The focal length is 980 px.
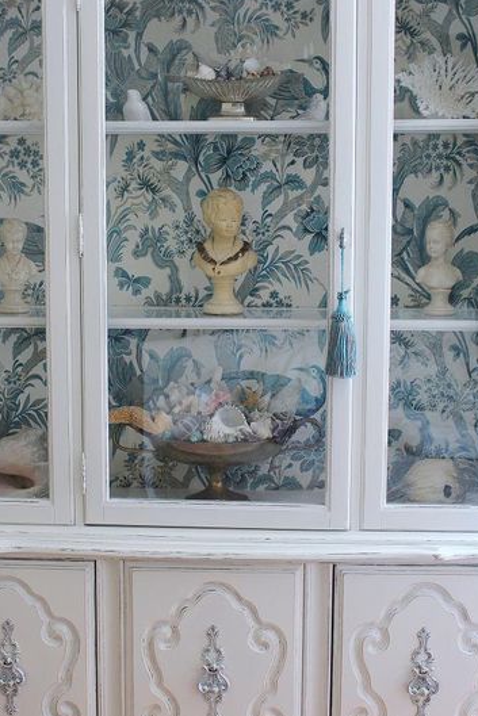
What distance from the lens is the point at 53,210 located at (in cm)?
209

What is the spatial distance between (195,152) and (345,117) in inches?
13.4

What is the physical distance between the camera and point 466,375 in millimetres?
2151

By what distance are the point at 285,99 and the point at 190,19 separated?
0.27m

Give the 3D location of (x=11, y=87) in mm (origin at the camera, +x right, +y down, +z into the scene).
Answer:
(-493, -587, 2108)

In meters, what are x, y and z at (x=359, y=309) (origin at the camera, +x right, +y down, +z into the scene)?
(0.26, -0.10, 2.10)

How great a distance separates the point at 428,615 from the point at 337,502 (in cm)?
31

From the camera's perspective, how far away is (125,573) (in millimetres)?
2114

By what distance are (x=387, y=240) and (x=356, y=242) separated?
66mm

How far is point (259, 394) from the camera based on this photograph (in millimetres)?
2197

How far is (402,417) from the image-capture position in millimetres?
2164

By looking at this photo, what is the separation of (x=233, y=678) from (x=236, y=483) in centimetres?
42

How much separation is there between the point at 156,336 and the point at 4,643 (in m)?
0.75

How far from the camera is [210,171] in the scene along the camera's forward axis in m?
2.17

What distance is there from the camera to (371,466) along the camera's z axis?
84.1 inches

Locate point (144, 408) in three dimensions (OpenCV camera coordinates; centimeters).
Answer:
(-21, 11, 219)

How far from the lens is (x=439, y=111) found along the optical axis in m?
2.11

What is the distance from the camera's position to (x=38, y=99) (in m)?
2.09
